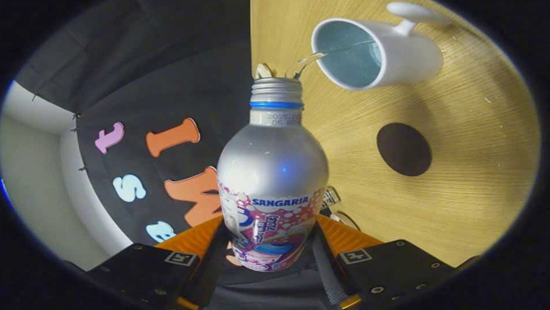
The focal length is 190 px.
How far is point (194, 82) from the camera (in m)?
0.676
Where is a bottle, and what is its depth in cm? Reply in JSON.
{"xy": [271, 164], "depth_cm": 8.0}
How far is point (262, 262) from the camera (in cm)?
11.1
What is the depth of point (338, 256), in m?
0.069
